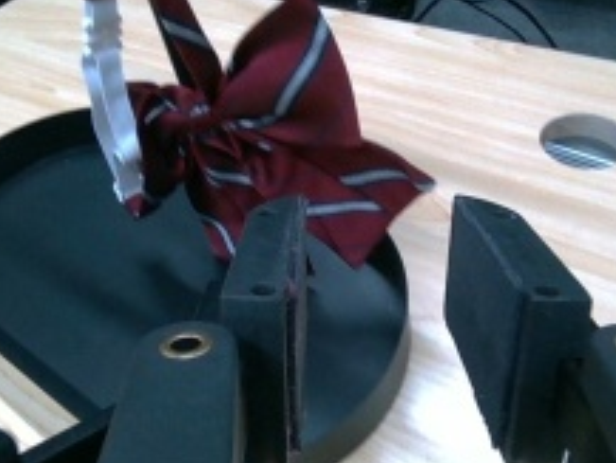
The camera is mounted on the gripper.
Could you figure out which of point 398,390 and point 532,61 is farther away? Reply in plain English.

When point 398,390 and point 532,61 are compared by camera distance, the farther is point 532,61.

Could you figure out which of point 194,24 and point 367,231 is farther away? Reply in plain English.

When point 194,24 and point 367,231 are compared by camera distance, the farther is point 367,231.

What is the distance between point 163,146 and point 339,177, measured point to point? Reply in plain English.

Straight-line distance, point 163,146 to point 339,177: 0.077 m.

